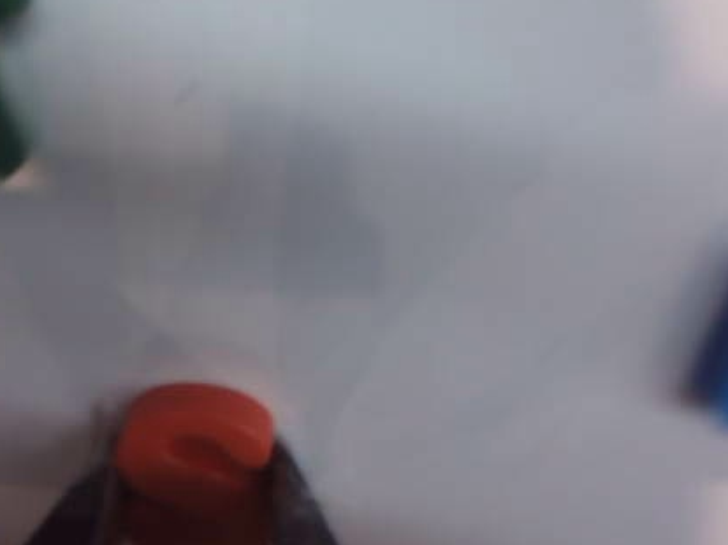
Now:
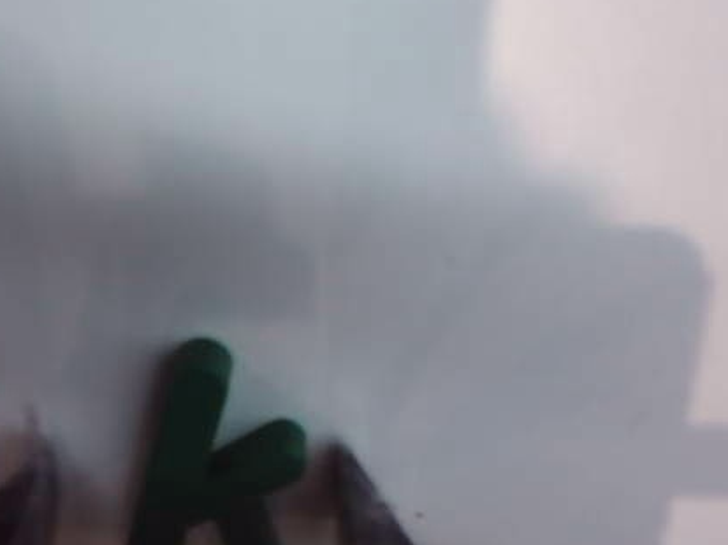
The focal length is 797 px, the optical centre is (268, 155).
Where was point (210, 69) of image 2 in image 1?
out of view
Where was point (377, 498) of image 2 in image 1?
on the gripper
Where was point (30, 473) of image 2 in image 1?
on the gripper
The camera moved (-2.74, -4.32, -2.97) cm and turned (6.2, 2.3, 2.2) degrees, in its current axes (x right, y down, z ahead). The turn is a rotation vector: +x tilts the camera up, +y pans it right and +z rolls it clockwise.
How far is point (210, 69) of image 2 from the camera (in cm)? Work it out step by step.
In image 1: out of view, so can't triangulate
Estimated depth ≈ 8.7 cm
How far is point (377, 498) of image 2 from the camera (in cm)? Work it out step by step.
In image 1: it moves with the camera, so can't triangulate
Estimated depth ≈ 8.8 cm
